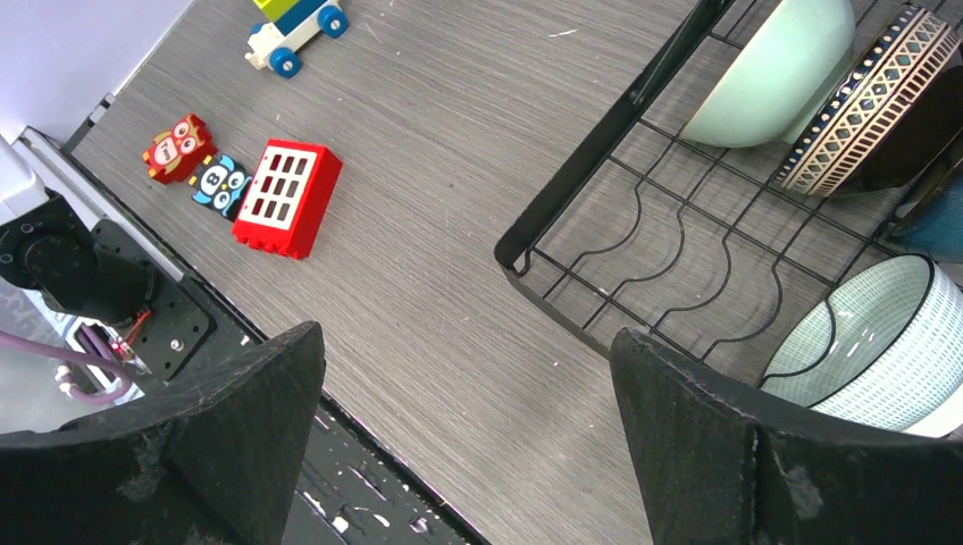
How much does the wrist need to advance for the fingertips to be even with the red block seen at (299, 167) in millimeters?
269
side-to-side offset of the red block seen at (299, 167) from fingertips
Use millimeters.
151 to the left
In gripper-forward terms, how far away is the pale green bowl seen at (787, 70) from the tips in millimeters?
178
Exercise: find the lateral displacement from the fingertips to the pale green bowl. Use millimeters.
176 to the right
